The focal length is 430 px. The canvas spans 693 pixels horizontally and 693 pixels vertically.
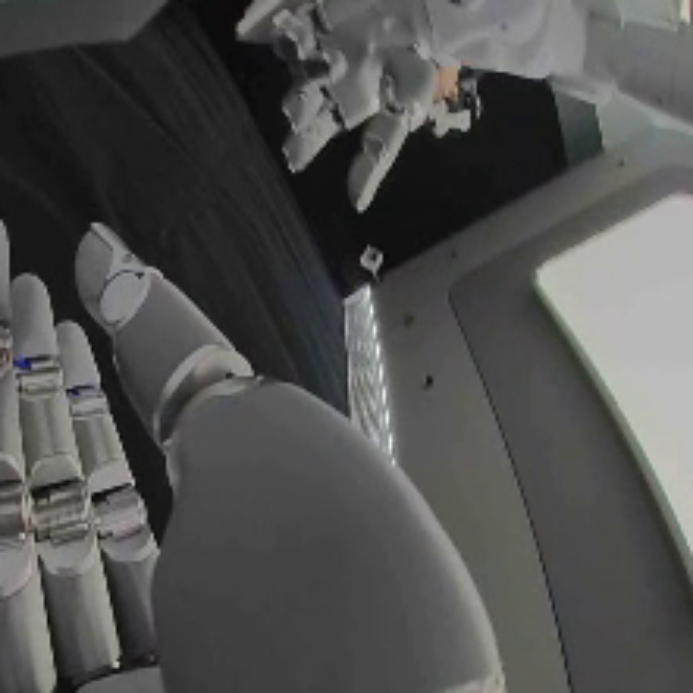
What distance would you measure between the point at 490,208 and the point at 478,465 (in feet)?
6.81

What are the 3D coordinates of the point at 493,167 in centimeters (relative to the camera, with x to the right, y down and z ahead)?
(119.2, -110.3, 326.8)

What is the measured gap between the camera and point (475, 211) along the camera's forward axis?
3462mm

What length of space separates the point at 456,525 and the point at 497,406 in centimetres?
56.7

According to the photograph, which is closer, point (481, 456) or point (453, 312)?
point (481, 456)

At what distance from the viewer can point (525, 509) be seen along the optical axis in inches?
63.98

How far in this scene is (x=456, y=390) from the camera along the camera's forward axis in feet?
7.64

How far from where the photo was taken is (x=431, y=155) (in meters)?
3.30

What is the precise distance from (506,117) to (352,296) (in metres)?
1.67

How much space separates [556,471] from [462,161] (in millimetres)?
2219

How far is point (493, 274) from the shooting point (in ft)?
9.42

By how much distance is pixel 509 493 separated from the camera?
171.6cm

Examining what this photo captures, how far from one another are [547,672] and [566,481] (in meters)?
0.62

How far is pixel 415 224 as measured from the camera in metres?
3.57

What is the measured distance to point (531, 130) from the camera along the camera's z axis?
3.10 m

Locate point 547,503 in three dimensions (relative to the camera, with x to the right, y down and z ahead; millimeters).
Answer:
(817, 453, 1596)

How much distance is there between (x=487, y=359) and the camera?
92.52 inches

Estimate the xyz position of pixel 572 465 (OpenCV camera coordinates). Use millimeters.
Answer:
(940, 346, 1646)

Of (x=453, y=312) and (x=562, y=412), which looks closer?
(x=562, y=412)

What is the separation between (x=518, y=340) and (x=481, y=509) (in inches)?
34.81
